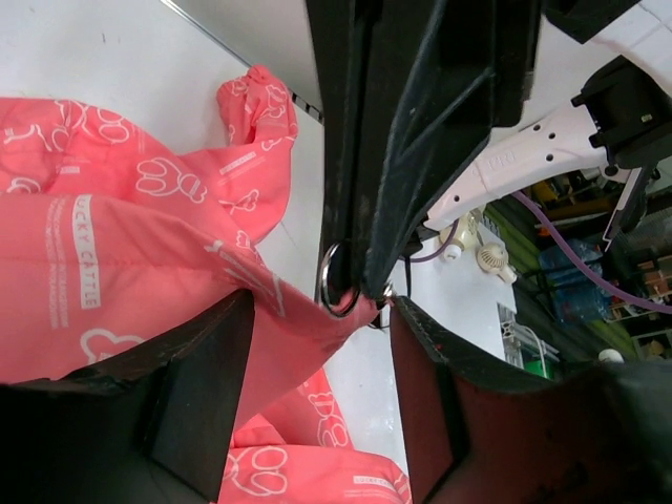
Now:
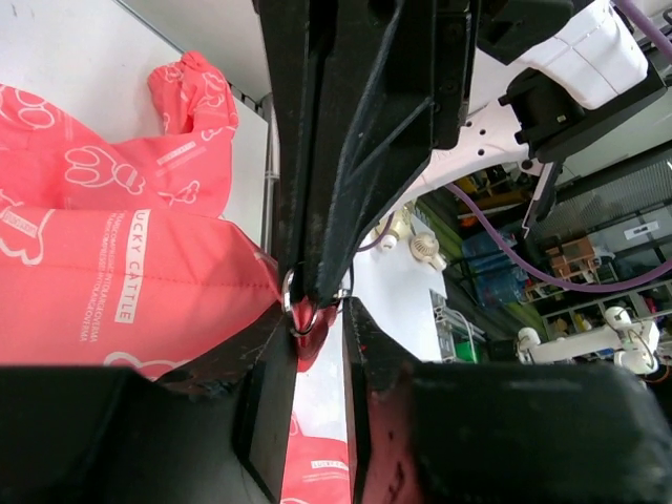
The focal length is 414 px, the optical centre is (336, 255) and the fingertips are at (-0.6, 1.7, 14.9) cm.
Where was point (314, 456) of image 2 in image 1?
[357, 471]
